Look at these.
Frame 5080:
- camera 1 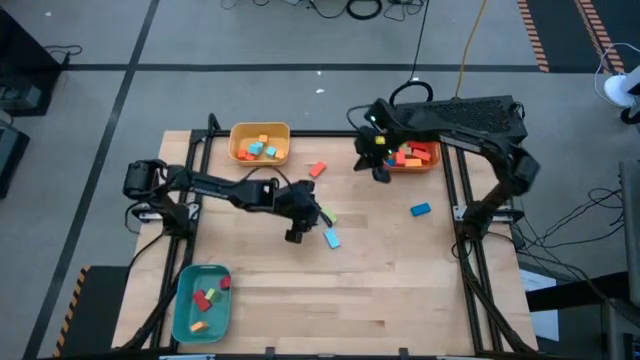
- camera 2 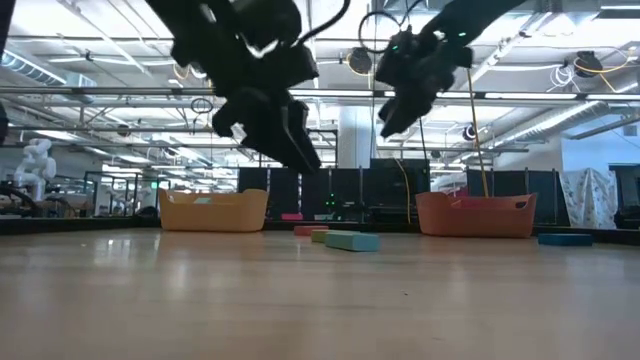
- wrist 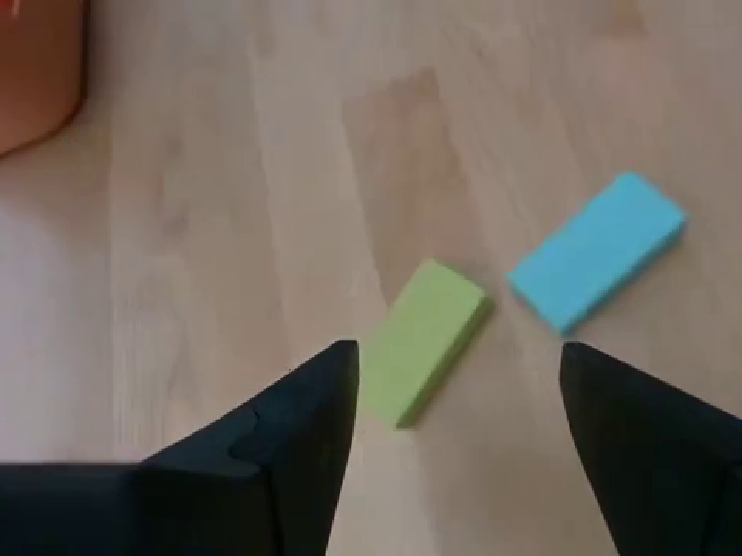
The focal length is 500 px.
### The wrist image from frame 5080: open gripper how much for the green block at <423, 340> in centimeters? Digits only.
3.1

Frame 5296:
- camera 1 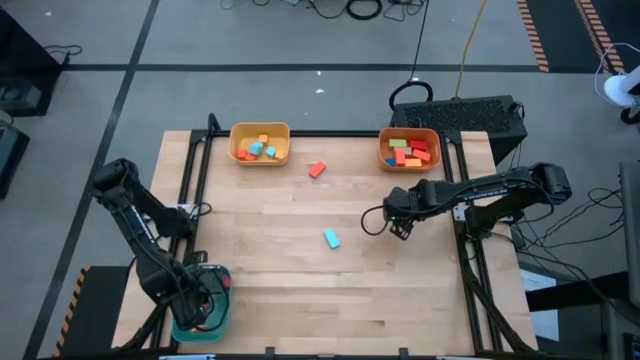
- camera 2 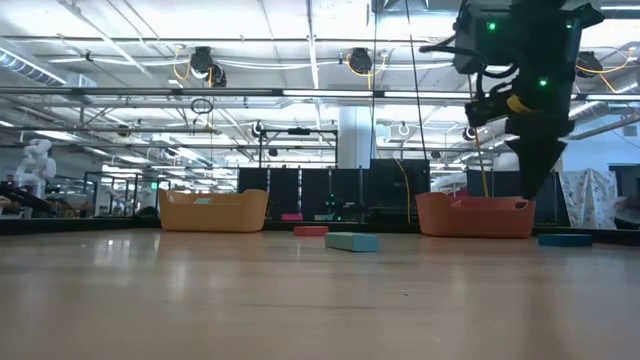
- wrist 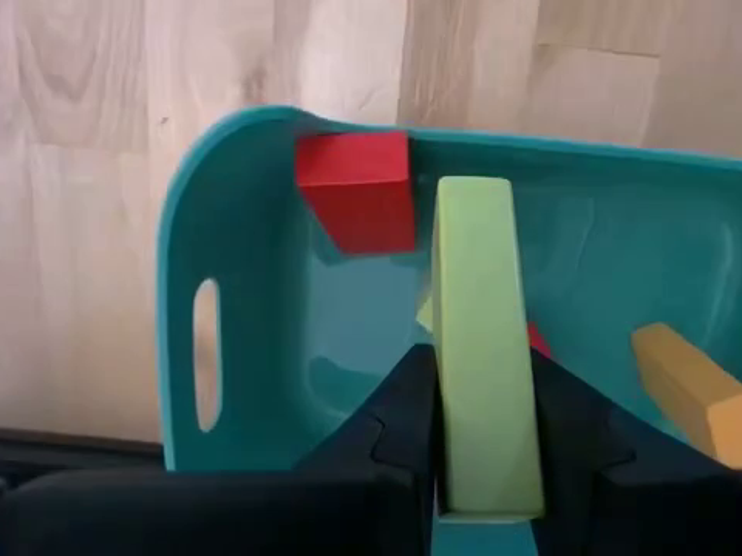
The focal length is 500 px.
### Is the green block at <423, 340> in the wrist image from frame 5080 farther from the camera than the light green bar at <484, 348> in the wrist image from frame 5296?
yep

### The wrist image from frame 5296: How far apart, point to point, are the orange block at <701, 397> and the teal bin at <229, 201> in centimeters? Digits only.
15.2

